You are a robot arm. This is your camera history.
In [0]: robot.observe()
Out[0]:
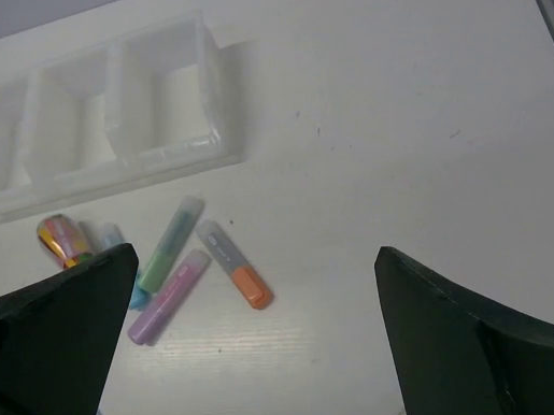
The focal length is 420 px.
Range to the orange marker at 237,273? From where the picture was taken, the orange marker at 237,273 is about 17.5 inches away.
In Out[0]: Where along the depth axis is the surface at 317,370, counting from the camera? The depth at the surface at 317,370 is 15.9 inches.
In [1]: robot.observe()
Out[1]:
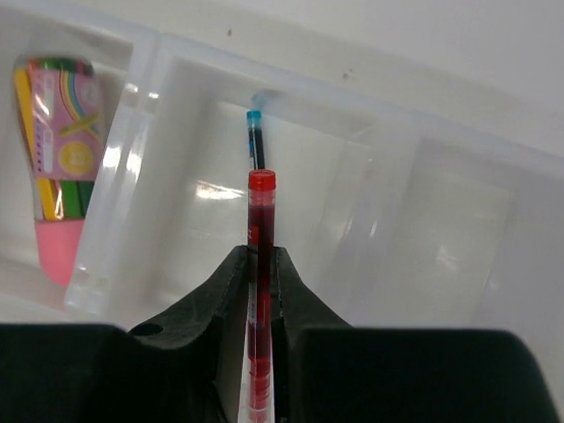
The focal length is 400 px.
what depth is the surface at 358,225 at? From the lens, the surface at 358,225 is about 7.5 inches away.
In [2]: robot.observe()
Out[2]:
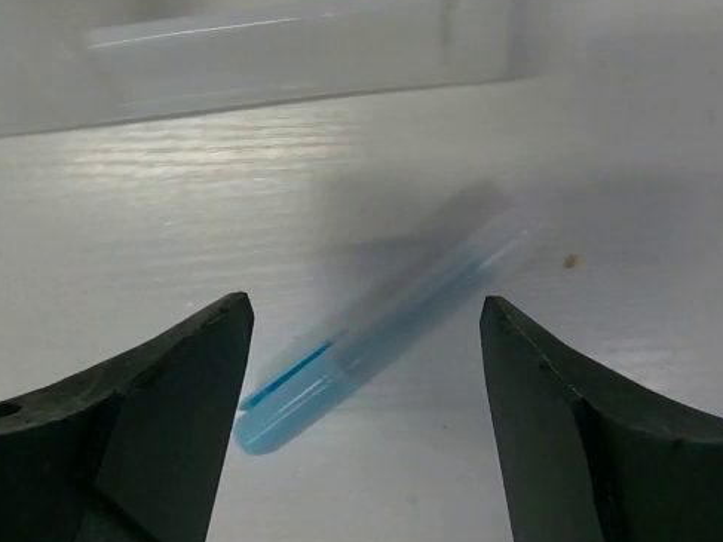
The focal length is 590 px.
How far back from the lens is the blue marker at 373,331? The distance from the camera to the blue marker at 373,331 is 7.9 inches.
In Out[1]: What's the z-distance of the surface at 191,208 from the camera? The surface at 191,208 has a depth from the camera of 10.3 inches.
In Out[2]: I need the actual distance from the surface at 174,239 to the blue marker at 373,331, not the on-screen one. The estimated distance from the blue marker at 373,331 to the surface at 174,239 is 2.9 inches.
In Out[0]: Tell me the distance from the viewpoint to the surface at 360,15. The camera sees the surface at 360,15 at a depth of 21.1 inches.
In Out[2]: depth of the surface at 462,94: The depth at the surface at 462,94 is 7.1 inches.
